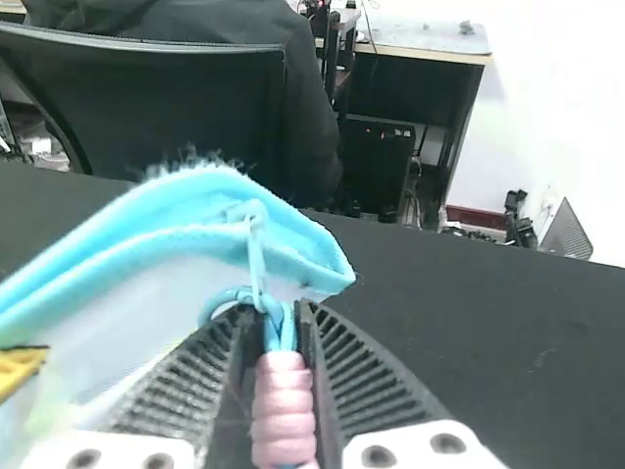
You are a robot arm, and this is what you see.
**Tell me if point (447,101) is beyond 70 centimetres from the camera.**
Yes

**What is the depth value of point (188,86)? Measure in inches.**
About 23.9 inches

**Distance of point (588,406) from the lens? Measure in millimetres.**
About 311 millimetres

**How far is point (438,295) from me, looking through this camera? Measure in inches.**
About 15.4 inches

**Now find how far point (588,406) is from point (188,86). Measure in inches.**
About 22.4 inches

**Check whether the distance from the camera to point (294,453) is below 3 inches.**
No

